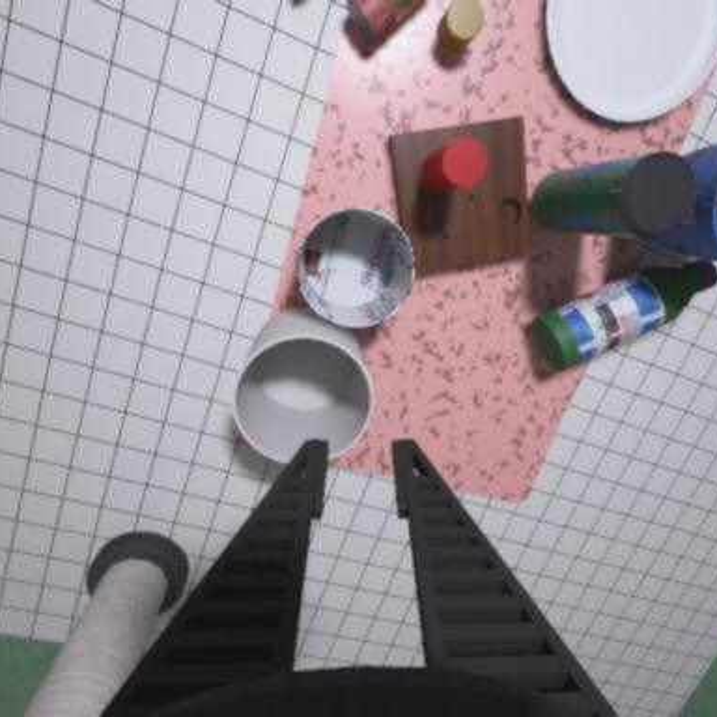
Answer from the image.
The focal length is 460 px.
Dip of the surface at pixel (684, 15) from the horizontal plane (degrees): 0
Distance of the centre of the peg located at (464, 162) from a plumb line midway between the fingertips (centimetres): 13.6
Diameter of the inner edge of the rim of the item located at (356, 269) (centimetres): 8.4
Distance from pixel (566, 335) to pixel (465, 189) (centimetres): 15.1
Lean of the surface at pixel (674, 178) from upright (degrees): 90
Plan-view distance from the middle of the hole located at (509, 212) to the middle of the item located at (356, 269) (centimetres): 14.3
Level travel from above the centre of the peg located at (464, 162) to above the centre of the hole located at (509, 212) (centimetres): 7.1
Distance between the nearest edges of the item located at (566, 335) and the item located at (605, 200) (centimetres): 5.7
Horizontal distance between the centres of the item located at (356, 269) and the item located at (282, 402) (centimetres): 9.9
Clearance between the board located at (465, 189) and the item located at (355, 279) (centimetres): 0.7
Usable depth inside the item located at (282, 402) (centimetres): 9.8
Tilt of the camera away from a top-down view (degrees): 18
